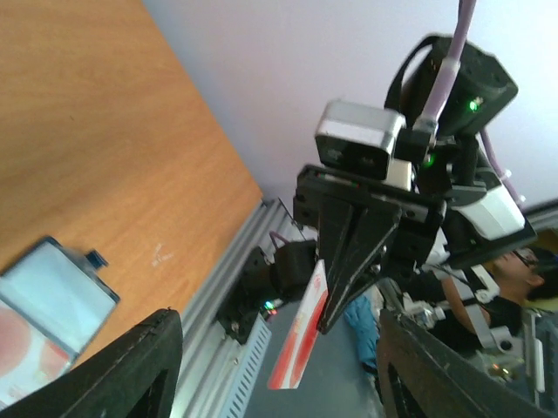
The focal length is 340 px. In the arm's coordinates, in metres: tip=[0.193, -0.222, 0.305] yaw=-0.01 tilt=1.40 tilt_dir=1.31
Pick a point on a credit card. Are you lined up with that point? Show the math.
Credit card: at (293, 359)
Where the gripper would land if lowered straight down: left of the image
Gap right in the image ≈ 0.056 m
Gap up in the image ≈ 0.018 m
Image right, in the arm's axes = (cos(yaw), sin(yaw)) = (cos(-0.01), sin(-0.01)) = (1.000, -0.010)
Image up, in the arm's axes = (-sin(yaw), cos(yaw)) = (0.010, 1.000)
Move = gap right × image right + gap up × image up = 0.056 × (1.000, -0.010) + 0.018 × (0.010, 1.000) = (0.056, 0.017) m
Target = tip + move = (0.193, -0.222) + (0.056, 0.017) = (0.249, -0.205) m
Distance to move = √(0.056² + 0.017²) = 0.059 m
Lined up (within 0.02 m)? 0.059 ≥ 0.02, so no
